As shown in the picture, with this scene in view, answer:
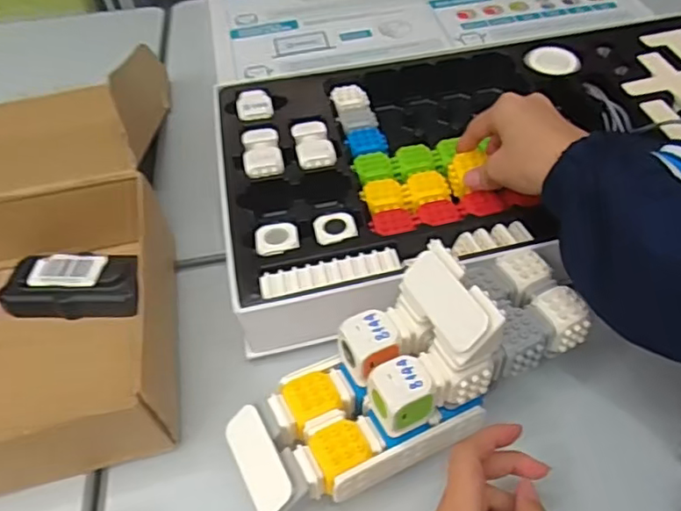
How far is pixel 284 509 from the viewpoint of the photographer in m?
0.336

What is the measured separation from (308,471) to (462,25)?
597 mm

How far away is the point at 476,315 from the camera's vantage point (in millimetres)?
319

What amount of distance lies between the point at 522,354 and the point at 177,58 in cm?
57.6

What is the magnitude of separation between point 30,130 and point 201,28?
24.7 cm

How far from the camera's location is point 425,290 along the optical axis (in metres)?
0.346

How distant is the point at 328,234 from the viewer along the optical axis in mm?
459

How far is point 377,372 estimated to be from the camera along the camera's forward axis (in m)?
0.338

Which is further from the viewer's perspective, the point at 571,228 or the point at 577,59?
the point at 577,59

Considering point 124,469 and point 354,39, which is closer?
point 124,469

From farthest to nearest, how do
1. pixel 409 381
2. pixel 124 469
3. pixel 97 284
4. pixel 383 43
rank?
1. pixel 383 43
2. pixel 97 284
3. pixel 124 469
4. pixel 409 381

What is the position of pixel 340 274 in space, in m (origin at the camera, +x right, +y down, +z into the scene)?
(0.002, 0.014, 0.428)

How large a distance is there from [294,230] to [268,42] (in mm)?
377

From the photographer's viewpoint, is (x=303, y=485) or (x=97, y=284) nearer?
(x=303, y=485)

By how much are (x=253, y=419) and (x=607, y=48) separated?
1.677ft

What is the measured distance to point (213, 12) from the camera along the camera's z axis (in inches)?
32.34

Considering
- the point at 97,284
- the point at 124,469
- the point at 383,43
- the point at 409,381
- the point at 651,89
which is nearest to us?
the point at 409,381

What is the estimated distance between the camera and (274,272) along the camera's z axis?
437 millimetres

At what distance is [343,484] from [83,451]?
0.599 feet

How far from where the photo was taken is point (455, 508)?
0.281 metres

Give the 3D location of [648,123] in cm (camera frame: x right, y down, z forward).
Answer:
(28.1, -12.1, 51.2)

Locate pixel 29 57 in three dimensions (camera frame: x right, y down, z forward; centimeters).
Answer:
(-39.6, -25.5, 86.5)

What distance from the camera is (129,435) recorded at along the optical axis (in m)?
0.416
